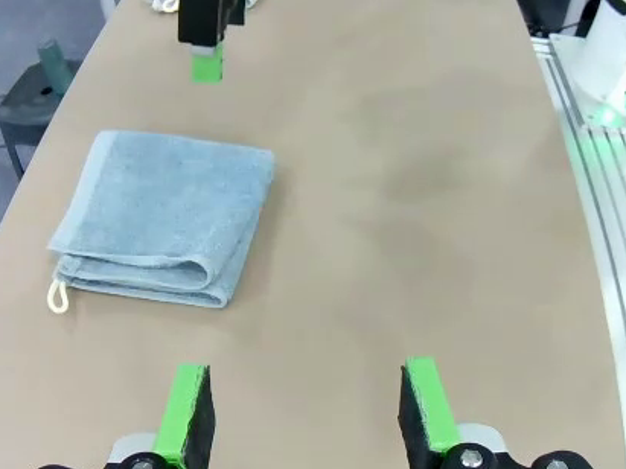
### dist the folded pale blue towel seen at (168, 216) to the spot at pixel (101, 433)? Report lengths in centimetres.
21.0 cm.

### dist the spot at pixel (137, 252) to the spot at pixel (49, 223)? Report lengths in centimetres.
11.3 cm.

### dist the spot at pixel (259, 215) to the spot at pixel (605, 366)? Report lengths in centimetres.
34.3 cm.

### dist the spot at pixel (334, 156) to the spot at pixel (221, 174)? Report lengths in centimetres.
11.6 cm.

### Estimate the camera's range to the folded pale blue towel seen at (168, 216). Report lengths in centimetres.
50.9 cm.

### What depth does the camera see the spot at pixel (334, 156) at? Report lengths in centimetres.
56.0 cm.

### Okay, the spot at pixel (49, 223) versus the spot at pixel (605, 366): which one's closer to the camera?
The spot at pixel (605, 366).

